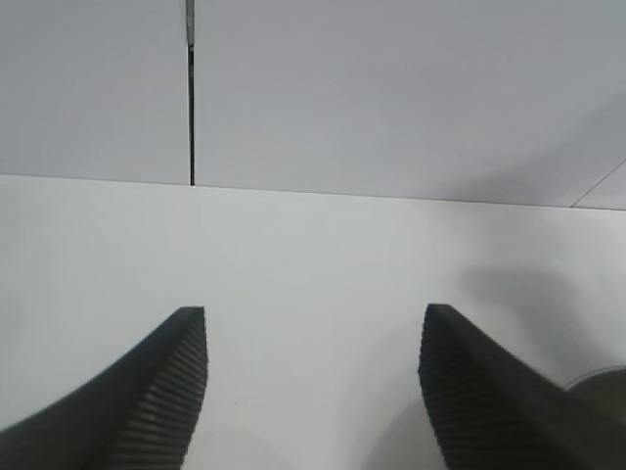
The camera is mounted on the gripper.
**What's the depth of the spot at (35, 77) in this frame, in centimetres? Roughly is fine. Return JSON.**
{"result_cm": 35}

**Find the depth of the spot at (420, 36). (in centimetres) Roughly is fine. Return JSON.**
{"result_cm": 36}

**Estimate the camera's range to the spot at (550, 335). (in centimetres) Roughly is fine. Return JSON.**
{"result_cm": 46}

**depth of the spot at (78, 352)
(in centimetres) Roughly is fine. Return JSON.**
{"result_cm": 36}

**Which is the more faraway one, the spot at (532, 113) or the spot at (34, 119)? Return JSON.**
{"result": "spot at (532, 113)"}

